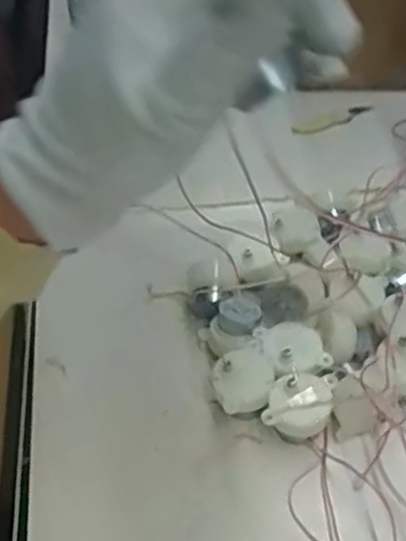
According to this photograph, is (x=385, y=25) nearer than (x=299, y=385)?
No

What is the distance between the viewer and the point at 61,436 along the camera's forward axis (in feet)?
1.18

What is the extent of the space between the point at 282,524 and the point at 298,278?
0.13 meters

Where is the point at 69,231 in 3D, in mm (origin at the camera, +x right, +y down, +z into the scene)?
(-50, -14, 266)

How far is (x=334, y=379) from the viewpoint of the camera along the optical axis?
0.35m

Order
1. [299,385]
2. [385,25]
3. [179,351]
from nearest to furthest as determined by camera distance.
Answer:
[299,385]
[179,351]
[385,25]

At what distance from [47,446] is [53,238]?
135 millimetres

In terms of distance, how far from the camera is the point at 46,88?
0.26 m

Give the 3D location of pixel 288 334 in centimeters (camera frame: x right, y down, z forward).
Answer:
(4.7, 3.5, 37.2)

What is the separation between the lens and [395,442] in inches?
13.13

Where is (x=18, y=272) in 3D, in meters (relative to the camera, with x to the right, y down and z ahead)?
(-0.078, 0.002, 0.302)

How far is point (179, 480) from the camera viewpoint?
0.34 m

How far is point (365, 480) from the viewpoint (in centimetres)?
33.2

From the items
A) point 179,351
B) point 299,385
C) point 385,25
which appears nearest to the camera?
point 299,385

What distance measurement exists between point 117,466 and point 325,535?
0.11 meters

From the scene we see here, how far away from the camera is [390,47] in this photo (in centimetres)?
56.4

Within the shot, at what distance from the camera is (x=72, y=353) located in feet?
1.33

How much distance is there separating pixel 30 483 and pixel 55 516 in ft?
0.07

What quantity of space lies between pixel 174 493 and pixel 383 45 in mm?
404

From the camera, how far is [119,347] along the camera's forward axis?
1.337 feet

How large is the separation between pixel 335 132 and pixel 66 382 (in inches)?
11.79

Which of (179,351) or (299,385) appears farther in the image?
(179,351)
